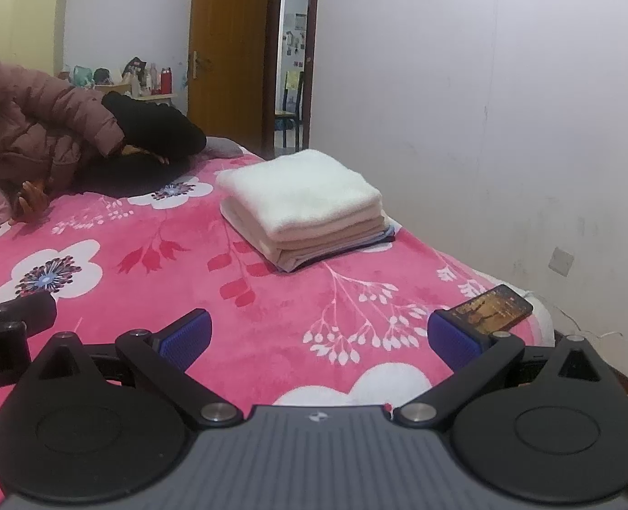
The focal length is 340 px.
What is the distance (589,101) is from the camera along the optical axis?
734mm

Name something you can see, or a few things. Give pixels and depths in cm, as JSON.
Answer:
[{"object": "phone", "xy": [492, 307], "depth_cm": 45.3}, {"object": "white wall", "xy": [494, 112], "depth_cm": 105.5}]

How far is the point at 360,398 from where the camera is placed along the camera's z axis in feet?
1.08

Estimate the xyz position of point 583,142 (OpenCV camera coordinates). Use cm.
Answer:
(87.1, -34.7, 80.1)

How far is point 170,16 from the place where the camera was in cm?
189.4

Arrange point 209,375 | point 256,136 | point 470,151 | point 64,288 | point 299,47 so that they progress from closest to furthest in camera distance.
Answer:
1. point 209,375
2. point 64,288
3. point 470,151
4. point 256,136
5. point 299,47

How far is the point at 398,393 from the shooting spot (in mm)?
335

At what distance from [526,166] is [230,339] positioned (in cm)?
112.9

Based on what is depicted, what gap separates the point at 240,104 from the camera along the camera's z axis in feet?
7.86

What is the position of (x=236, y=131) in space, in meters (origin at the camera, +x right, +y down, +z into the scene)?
(-0.606, -0.945, 2.470)

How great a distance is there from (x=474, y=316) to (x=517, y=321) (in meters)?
0.07

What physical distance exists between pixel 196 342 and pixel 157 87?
7.804 feet

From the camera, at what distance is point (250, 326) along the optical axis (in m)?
0.43

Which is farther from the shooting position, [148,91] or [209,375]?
[148,91]

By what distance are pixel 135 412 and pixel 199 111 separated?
241.5 centimetres

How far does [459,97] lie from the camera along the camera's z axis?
1165 millimetres

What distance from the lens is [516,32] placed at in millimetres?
855

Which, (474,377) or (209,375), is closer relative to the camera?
(474,377)
